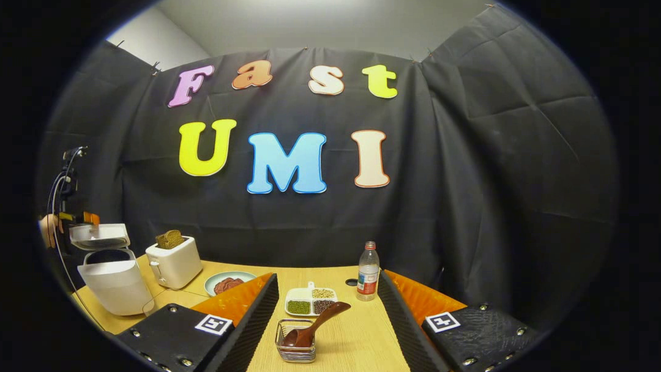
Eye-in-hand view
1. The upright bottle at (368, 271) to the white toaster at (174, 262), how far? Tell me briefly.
The Euclidean distance from the upright bottle at (368, 271) to the white toaster at (174, 262) measures 62.7cm.
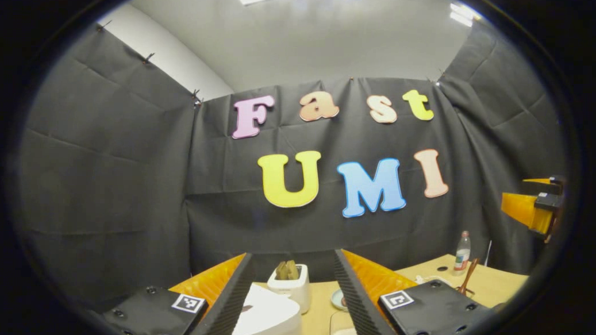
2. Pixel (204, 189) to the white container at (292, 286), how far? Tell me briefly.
The Euclidean distance from pixel (204, 189) to the white container at (292, 286) measures 84.3cm.
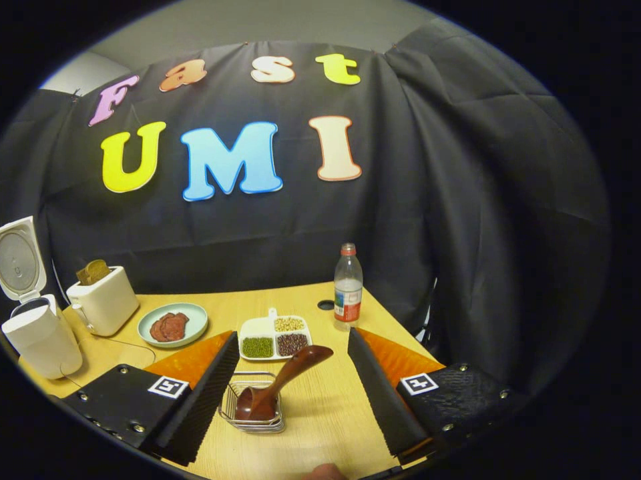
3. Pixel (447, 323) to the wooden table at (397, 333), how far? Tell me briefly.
The Euclidean distance from pixel (447, 323) to the wooden table at (397, 333) measures 34.3cm.
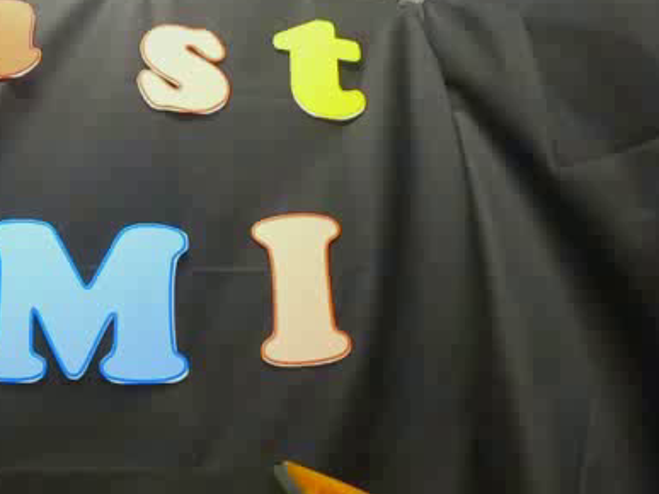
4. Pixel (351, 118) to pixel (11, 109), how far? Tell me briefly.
The Euclidean distance from pixel (351, 118) to pixel (11, 109) measures 68.7cm.
